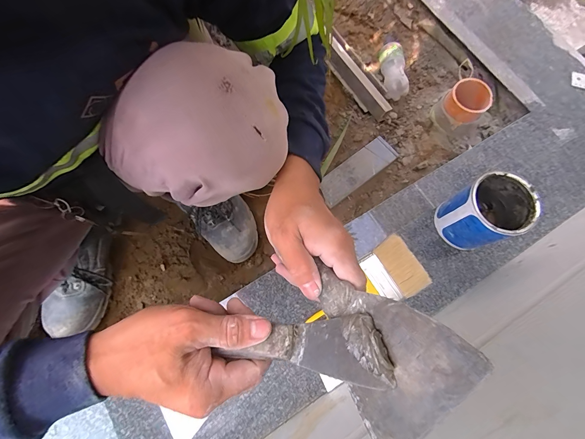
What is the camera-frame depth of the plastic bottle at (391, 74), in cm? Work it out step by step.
Opposite edges: (388, 42), (398, 100)
True size across the view ≈ 14.8 cm
Apparent size = sqrt((398 - 388)^2 + (100 - 42)^2) = 59 px
Focal length ≈ 290 px
Distance from the camera = focal length * true size / apparent size = 290 * 14.8 / 59 = 72.7 cm
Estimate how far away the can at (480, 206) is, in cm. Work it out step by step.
Opposite edges: (434, 225), (536, 193)
True size across the view ≈ 18.0 cm
Apparent size = sqrt((536 - 434)^2 + (225 - 193)^2) = 107 px
Distance from the camera = focal length * true size / apparent size = 290 * 18.0 / 107 = 48.8 cm
